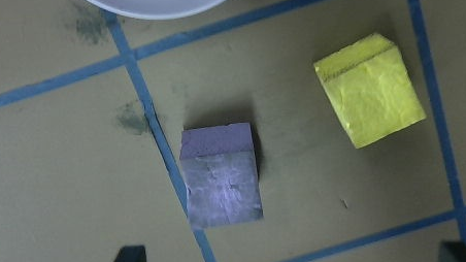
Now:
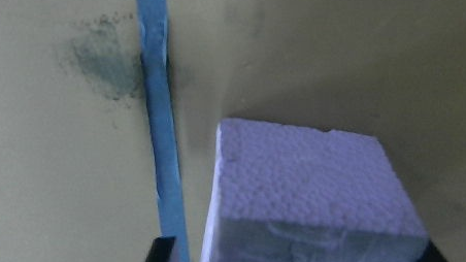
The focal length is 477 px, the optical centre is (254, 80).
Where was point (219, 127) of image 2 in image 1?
[181, 134]
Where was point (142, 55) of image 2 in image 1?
[145, 114]
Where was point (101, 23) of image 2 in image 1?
[126, 106]
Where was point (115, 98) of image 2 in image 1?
[139, 134]
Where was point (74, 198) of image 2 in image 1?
[133, 182]
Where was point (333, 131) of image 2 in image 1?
[230, 124]
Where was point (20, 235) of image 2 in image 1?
[114, 205]
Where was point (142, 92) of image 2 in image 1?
[149, 129]
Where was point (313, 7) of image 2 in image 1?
[205, 78]
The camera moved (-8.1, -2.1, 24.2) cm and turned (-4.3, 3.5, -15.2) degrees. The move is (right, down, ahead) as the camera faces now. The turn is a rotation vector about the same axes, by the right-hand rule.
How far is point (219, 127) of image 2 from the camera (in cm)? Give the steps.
Same point in image 1: (181, 134)
Lens distortion: small
With the camera's turn undone = (181, 134) rotated by (4.3, -3.5, 15.2) degrees = (145, 74)
Disparity in x = 145 - 219 = -74 px
Pixels from centre = 145 - 254 = -109 px
Depth = (focal length * move right - pixels from centre * move ahead) / disparity = (477 * (-8.1) - (-109) * 24.2) / (-74) = (-3863.7 - (-2637.8)) / (-74) = -1225.9 / (-74) = 16.6 cm
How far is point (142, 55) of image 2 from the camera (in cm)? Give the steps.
Same point in image 1: (145, 114)
Lens distortion: small
With the camera's turn undone = (145, 114) rotated by (4.3, -3.5, 15.2) degrees = (114, 45)
Disparity in x = 114 - 142 = -28 px
Pixels from centre = 114 - 254 = -140 px
Depth = (focal length * move right - pixels from centre * move ahead) / disparity = (477 * (-8.1) - (-140) * 24.2) / (-28) = (-3863.7 - (-3388)) / (-28) = -475.7 / (-28) = 17.0 cm
